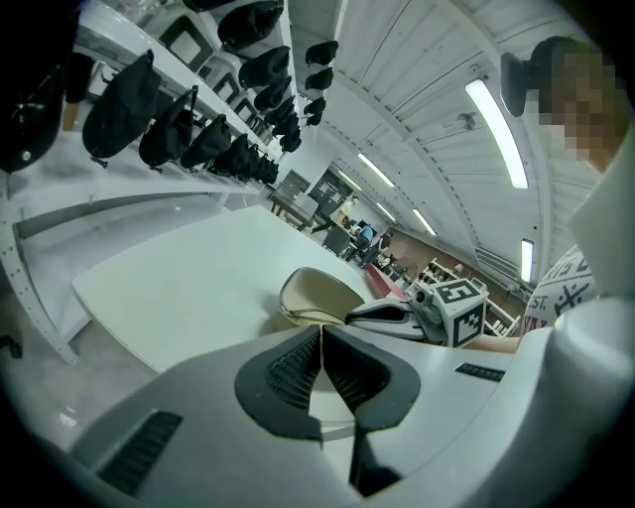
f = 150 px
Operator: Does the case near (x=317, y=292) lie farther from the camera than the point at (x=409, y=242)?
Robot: no
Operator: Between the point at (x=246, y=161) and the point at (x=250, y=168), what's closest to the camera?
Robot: the point at (x=246, y=161)
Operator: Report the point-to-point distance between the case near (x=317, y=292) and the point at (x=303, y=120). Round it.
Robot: about 1.93 m
